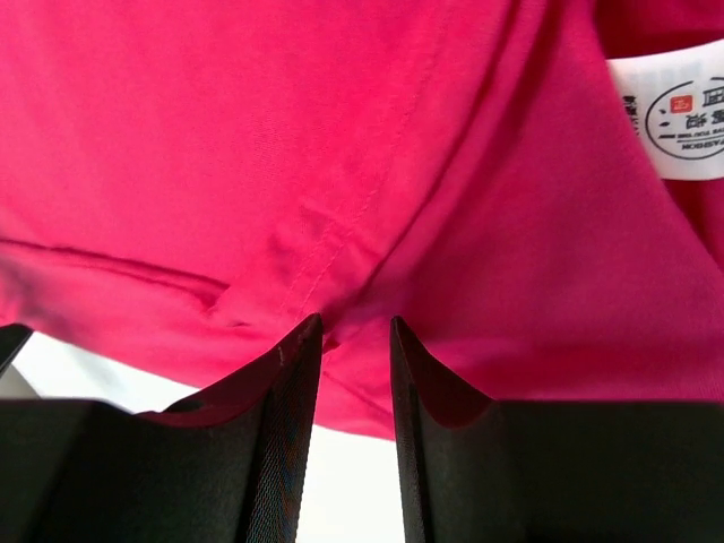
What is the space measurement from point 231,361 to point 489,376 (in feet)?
0.452

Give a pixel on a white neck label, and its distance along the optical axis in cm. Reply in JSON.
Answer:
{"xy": [679, 113], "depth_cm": 8.7}

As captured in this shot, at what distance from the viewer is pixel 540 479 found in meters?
0.030

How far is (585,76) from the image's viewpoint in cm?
9.1

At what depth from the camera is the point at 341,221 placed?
0.143 m

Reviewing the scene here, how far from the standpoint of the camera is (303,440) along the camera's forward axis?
0.108 meters

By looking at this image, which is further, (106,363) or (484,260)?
(106,363)

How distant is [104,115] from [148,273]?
78mm

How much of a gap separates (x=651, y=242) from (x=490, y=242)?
0.039 m

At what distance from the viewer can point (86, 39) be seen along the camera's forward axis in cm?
15.7

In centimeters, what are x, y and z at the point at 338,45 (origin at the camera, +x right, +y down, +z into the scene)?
(-0.9, -5.9, 11.6)

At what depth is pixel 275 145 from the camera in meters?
0.145

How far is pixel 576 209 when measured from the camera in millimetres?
108

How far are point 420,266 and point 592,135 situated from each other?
61mm

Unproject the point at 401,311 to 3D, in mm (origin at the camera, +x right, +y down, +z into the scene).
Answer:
(10, 15, 154)

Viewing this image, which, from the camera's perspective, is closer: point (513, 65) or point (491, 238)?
point (513, 65)

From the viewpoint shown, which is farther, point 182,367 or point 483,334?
point 182,367

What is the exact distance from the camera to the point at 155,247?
0.692ft
